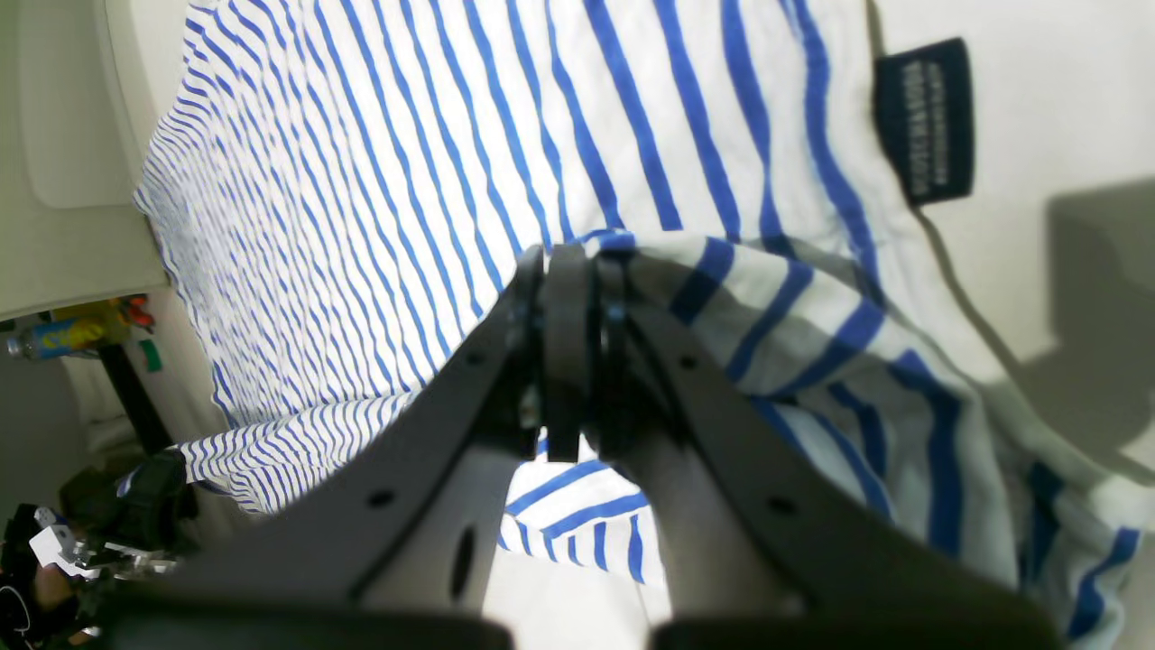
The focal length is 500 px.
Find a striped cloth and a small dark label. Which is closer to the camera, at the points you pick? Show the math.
Striped cloth: at (402, 138), depth: about 21.9 cm
Small dark label: at (924, 109), depth: about 10.2 cm
Compare the depths: 10.2 < 21.9
Closer to the camera: small dark label
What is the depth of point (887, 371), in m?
0.107
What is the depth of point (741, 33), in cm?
12.0
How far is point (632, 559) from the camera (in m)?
0.189
